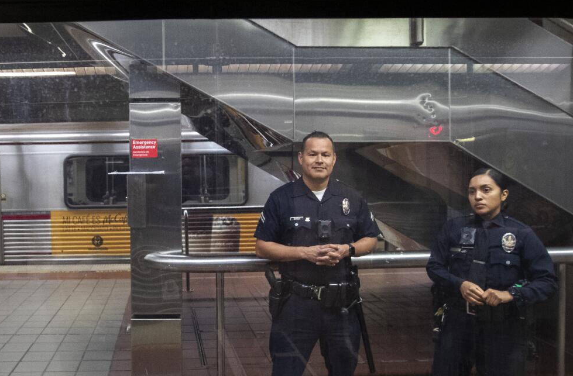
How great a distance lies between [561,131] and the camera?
219cm

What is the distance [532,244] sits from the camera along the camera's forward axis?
2276mm

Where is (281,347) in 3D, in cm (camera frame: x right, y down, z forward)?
(-3, 59, 221)

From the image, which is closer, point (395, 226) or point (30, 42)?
point (30, 42)

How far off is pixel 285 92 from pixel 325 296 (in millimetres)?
1053

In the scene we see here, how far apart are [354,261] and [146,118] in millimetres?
1351

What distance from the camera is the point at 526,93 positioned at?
2.41 m

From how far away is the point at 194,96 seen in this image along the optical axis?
9.98ft

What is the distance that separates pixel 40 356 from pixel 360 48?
1998 millimetres

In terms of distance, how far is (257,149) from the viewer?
9.93 feet

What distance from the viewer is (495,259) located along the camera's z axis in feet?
7.43

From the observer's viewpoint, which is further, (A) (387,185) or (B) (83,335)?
(B) (83,335)

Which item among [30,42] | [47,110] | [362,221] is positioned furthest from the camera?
[47,110]

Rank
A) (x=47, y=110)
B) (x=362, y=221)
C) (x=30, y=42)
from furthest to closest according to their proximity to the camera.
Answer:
(x=47, y=110) > (x=362, y=221) > (x=30, y=42)

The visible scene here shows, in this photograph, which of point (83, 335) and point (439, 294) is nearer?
point (439, 294)

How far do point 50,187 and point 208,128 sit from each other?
2571 millimetres

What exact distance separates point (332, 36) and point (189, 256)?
1.20 meters

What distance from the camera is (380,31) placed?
2286 mm

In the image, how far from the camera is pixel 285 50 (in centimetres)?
250

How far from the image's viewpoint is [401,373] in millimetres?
2212

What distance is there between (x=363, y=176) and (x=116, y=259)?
7.68 feet

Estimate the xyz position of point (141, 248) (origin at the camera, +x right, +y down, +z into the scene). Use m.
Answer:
(-0.77, 0.32, 3.02)

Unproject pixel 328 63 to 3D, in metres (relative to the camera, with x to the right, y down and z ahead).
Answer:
(0.16, -0.53, 2.58)
